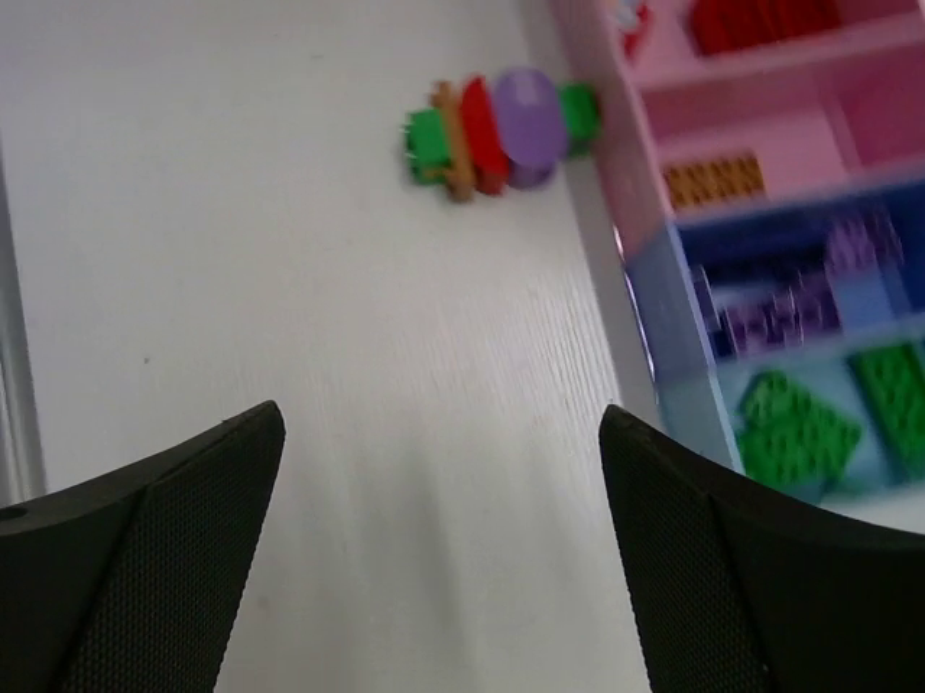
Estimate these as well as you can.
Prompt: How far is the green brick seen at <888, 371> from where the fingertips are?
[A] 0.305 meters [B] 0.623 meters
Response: A

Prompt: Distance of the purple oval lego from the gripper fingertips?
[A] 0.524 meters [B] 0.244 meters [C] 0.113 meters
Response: B

